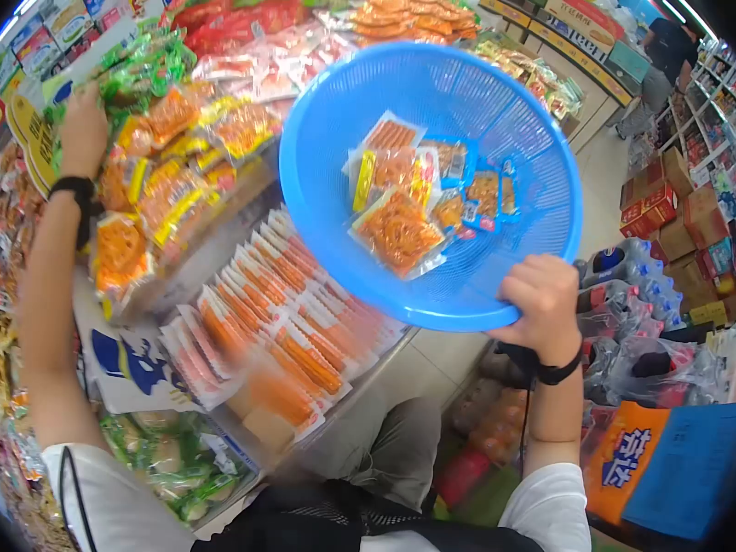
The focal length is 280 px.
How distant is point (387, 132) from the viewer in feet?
1.166

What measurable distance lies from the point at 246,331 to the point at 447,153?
1.149 feet

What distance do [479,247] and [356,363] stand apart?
0.704ft

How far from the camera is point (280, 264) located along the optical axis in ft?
1.126

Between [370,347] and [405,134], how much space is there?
0.284 metres

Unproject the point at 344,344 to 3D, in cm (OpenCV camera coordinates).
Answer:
(-2.7, 7.9, 32.1)

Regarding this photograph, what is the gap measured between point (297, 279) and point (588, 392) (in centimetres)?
72.7

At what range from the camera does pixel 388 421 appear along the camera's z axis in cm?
67.5

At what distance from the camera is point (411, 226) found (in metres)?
0.327

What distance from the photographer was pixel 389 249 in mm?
327

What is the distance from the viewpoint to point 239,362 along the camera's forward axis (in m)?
0.327

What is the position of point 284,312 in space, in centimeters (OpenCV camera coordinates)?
(-9.9, 4.4, 32.6)

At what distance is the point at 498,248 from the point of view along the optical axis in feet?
1.169

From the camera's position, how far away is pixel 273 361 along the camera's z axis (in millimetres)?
317

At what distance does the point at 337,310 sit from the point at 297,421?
154 mm

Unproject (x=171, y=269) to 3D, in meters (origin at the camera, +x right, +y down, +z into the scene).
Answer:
(-0.243, -0.008, 0.289)

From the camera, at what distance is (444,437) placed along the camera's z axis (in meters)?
0.944
